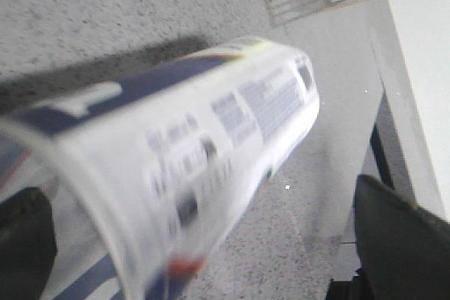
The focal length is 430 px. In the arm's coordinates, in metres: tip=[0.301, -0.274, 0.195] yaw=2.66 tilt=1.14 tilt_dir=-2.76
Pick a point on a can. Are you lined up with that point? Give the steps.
Can: at (186, 153)
Where the gripper would land if lowered vertically: (179, 242)
Gap right in the picture ~ 0.001 m
Gap up in the picture ~ 0.026 m
Picture right, in the arm's axes = (cos(yaw), sin(yaw)) = (cos(2.66), sin(2.66)) = (-0.886, 0.463)
Picture up, in the arm's axes = (-sin(yaw), cos(yaw)) = (-0.463, -0.886)
Move = gap right * picture right + gap up * picture up = 0.001 * (-0.886, 0.463) + 0.026 * (-0.463, -0.886) = (-0.013, -0.023) m
New position = tip + move = (0.301, -0.274) + (-0.013, -0.023) = (0.288, -0.297) m
Length of the move = sqrt((-0.013)**2 + (-0.023)**2) = 0.026 m
Lined up (within 0.02 m)? 0.026 >= 0.02, so no
